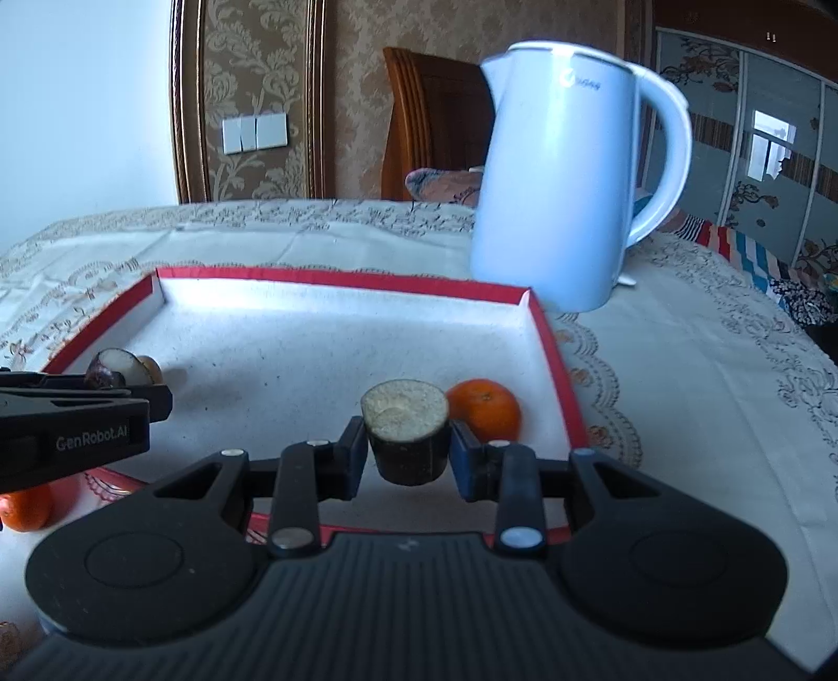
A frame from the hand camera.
Wedging a spacer between the dark sugarcane stub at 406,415 and the white kettle, should it be placed just right or left of the dark sugarcane stub in the image?
right
Laying a cloth over one half of the frame, left or right, which half leaves the white kettle uncovered?
left
Which of the dark sugarcane stub or the white kettle would be the wrong answer to 'which is smaller in real life?'
the white kettle
Which one is the better candidate to cover up the other by being placed over it, the dark sugarcane stub or the white kettle?
the white kettle
Which wording, closer to or farther from, turns 'the white kettle is ___ the lens than the large orange at 481,403' into an incorrect statement?
closer to
If I tell someone to run a cable straight from the camera to one object, which needs more cable, the white kettle or the dark sugarcane stub?
the white kettle
